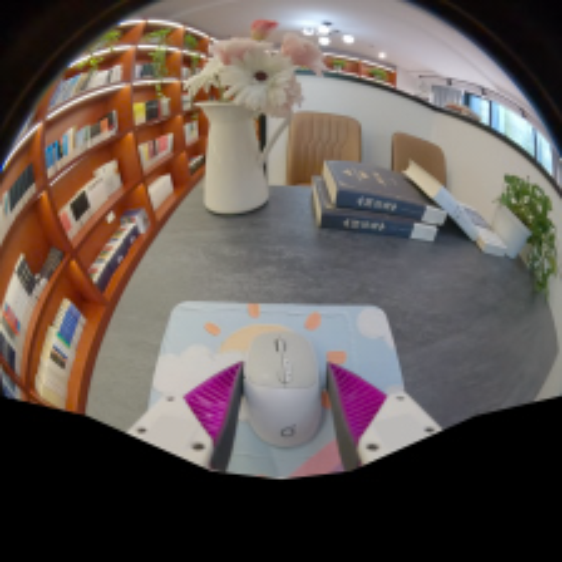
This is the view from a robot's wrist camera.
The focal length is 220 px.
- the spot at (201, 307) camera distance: 25 centimeters
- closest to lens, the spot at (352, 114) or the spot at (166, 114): The spot at (352, 114)
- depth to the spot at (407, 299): 26 centimeters
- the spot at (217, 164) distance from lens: 32 centimeters
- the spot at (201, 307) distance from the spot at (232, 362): 8 centimeters
